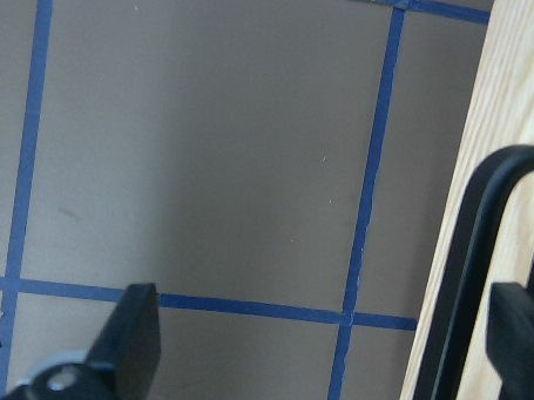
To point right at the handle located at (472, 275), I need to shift 38mm right and 14mm up.
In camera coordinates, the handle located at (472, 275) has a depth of 140mm.
